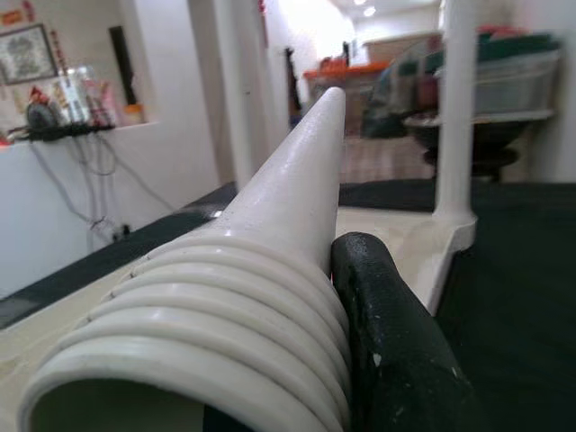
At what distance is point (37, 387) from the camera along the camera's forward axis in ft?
0.197

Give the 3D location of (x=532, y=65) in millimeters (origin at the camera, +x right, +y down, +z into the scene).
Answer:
(681, -408, 1022)

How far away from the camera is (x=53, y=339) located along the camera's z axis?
34.1 centimetres

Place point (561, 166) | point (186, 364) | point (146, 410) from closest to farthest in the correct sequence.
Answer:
1. point (186, 364)
2. point (146, 410)
3. point (561, 166)

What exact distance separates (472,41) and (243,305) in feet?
1.534

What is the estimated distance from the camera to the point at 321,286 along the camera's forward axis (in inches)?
2.72

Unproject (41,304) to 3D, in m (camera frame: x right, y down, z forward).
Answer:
(-0.305, 0.115, 0.448)

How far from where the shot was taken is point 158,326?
0.060 meters

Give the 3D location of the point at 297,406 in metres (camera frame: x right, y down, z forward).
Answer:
(0.001, 0.031, 0.058)

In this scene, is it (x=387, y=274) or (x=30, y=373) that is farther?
(x=30, y=373)

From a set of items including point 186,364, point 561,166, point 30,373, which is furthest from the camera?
point 561,166

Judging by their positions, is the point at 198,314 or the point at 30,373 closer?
the point at 198,314

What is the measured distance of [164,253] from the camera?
7.5 cm

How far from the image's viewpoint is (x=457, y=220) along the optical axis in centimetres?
46.7

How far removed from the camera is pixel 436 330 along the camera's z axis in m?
0.064

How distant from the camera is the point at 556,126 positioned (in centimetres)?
92.2

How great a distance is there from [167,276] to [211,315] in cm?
1.4

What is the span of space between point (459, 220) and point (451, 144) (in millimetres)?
97

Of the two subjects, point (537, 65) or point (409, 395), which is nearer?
point (409, 395)

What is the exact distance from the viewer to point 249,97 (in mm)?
569

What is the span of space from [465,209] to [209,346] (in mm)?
476

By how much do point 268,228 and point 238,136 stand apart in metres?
0.518
